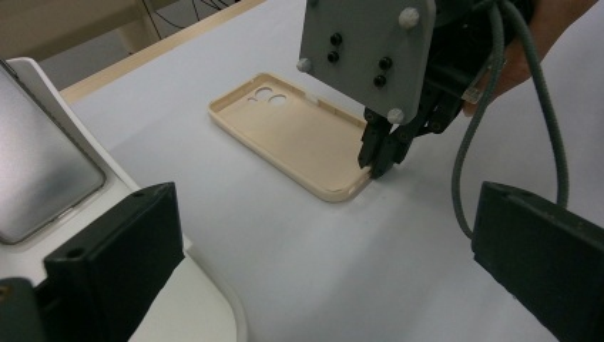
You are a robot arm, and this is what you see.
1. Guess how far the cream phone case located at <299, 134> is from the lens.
Around 0.268 meters.
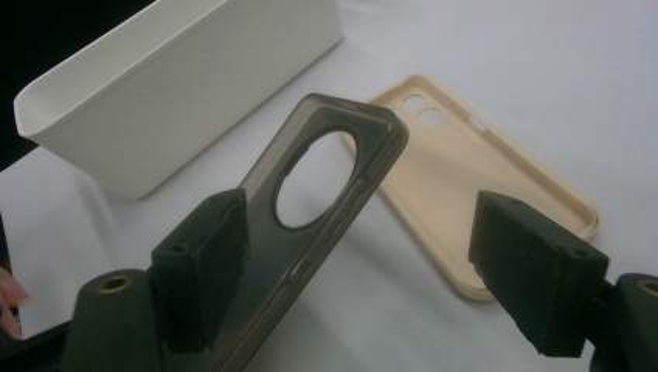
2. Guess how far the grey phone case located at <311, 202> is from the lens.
Around 0.235 meters.
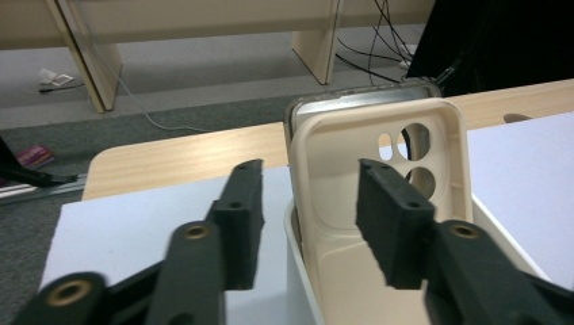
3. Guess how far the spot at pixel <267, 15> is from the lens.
Around 1.417 meters.
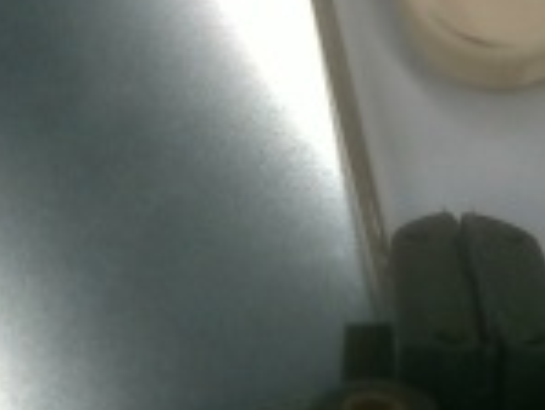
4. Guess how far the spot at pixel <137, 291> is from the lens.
Around 0.122 meters.
